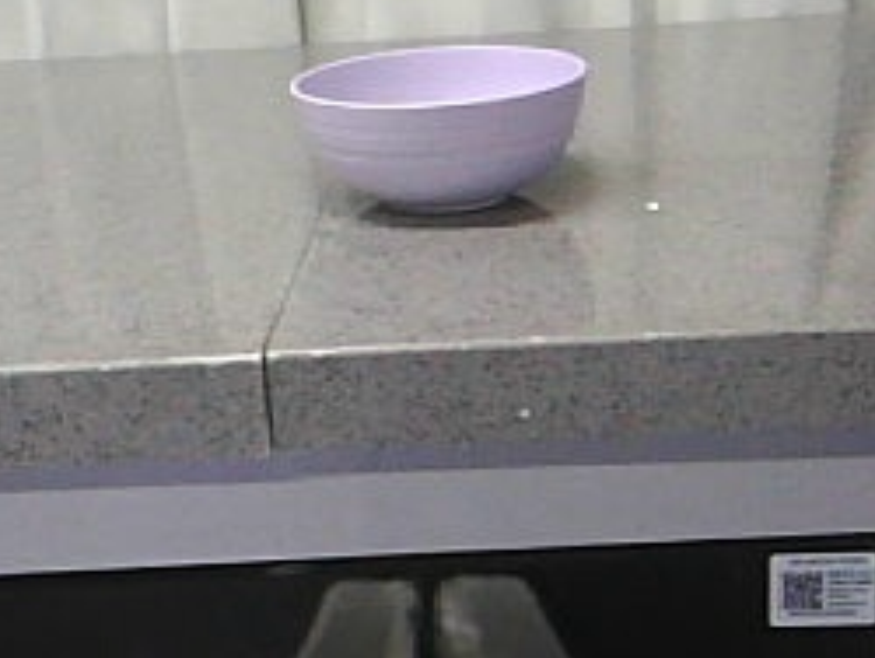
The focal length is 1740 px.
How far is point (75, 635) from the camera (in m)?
0.675
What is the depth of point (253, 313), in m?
0.663
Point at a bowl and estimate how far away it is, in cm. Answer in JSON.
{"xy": [446, 127], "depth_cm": 72.7}
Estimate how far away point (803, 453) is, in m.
0.635
